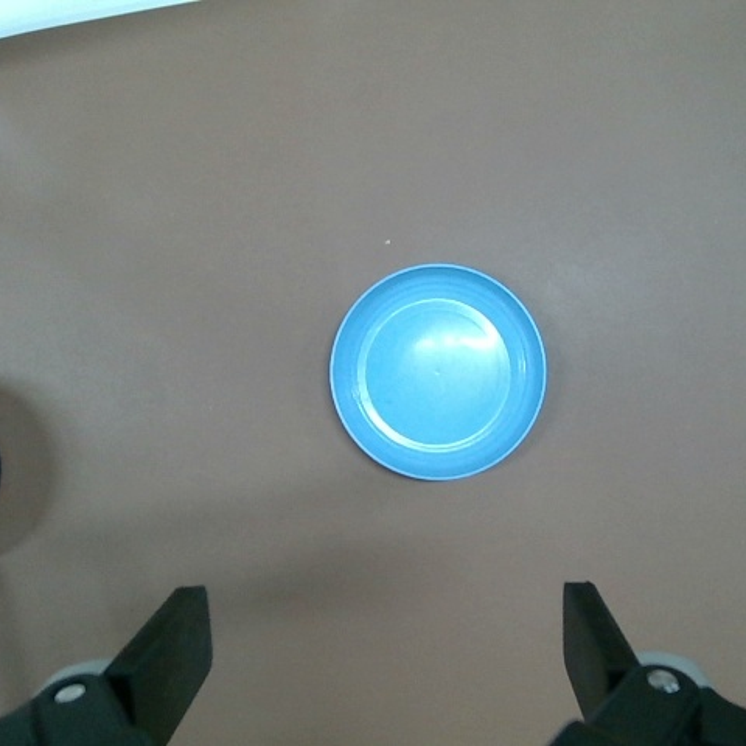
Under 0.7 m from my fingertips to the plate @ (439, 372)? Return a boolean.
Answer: true
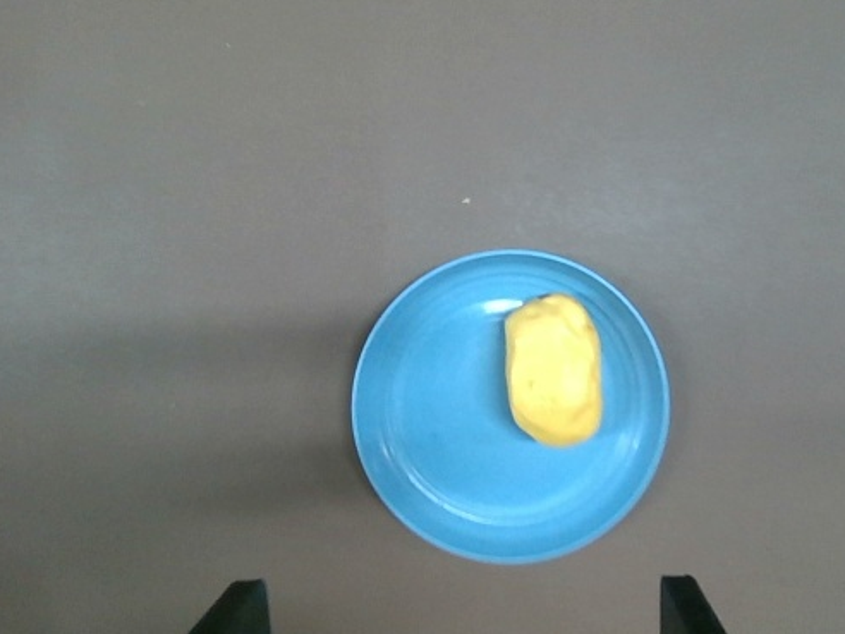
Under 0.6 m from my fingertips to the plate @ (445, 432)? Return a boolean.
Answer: true
